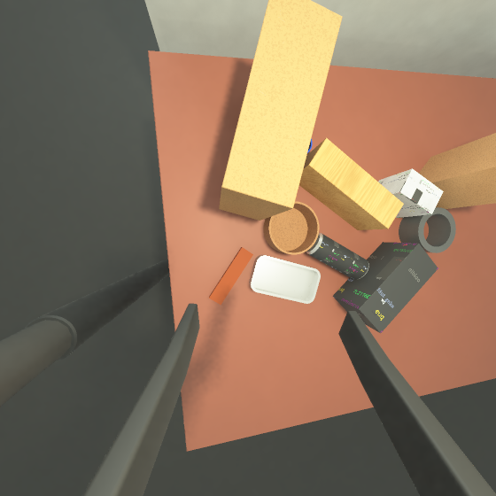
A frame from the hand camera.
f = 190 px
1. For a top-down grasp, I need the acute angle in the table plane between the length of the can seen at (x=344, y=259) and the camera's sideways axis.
28°
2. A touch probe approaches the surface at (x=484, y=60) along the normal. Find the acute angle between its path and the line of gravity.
90°
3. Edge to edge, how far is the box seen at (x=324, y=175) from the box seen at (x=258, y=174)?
4 cm
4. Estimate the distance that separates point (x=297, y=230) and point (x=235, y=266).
16 cm
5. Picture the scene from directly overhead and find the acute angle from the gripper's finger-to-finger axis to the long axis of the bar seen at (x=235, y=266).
59°
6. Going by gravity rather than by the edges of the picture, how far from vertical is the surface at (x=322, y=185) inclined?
0°
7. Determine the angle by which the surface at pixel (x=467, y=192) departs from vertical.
0°
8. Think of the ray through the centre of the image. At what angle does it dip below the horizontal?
80°
